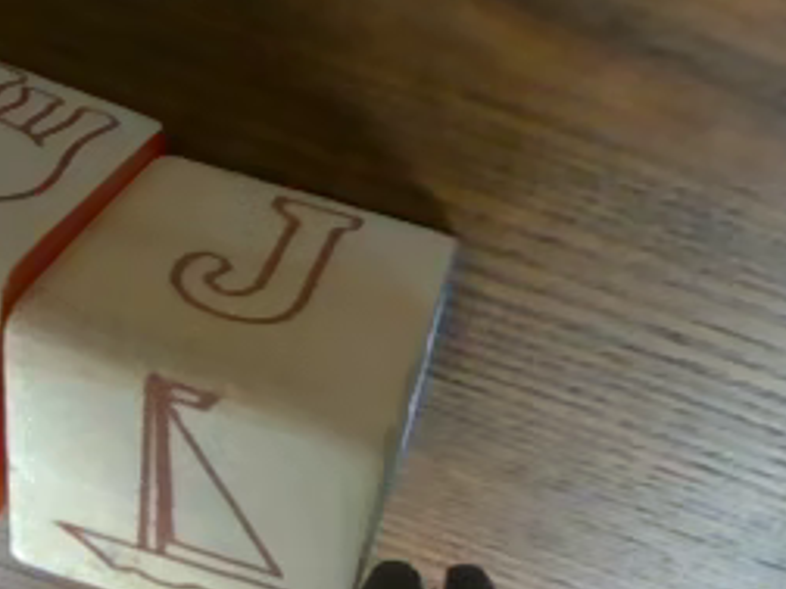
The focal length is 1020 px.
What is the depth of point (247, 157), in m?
0.099
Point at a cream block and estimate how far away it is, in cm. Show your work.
Pixel: (223, 325)
Endpoints: (11, 331), (398, 451)
Span in pixels = sqrt((398 - 11)^2 + (451 - 331)^2) = 405 px
Real span ≈ 3.1 cm
Depth = focal length * real span / span in pixels = 1020 * 3.1 / 405 = 7.8 cm
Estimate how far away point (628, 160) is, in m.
0.092
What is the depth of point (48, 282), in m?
0.079
